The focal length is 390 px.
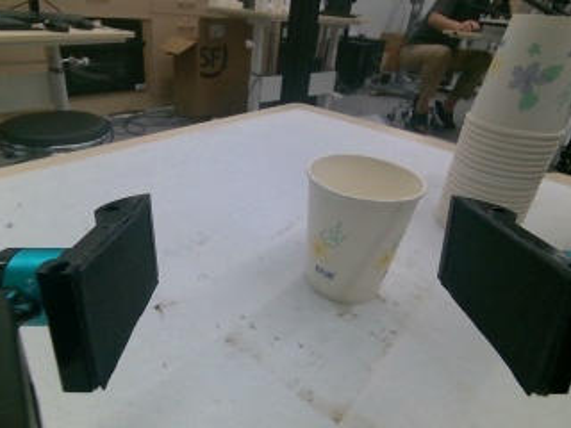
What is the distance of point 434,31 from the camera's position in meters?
2.730

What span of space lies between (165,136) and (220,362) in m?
0.373

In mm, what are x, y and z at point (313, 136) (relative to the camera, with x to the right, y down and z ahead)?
(40, -116, 581)

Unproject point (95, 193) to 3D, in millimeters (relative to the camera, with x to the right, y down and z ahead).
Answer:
(-176, -19, 348)

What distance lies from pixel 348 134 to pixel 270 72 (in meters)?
1.957

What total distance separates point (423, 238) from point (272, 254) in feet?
0.464

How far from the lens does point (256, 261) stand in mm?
287

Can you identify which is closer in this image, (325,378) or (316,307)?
(325,378)

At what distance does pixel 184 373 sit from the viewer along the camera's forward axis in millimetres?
195

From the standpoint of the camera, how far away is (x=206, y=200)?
0.360m

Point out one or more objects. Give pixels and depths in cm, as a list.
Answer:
- single cup (363, 223): 22.2 cm

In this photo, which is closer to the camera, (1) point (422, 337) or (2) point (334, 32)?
(1) point (422, 337)

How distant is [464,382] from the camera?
21.3cm

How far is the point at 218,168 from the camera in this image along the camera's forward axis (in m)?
0.430

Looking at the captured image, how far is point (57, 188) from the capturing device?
34.8cm

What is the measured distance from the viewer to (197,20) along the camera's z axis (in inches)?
99.52

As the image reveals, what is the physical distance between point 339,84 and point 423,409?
3691 mm

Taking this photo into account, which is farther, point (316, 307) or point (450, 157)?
point (450, 157)
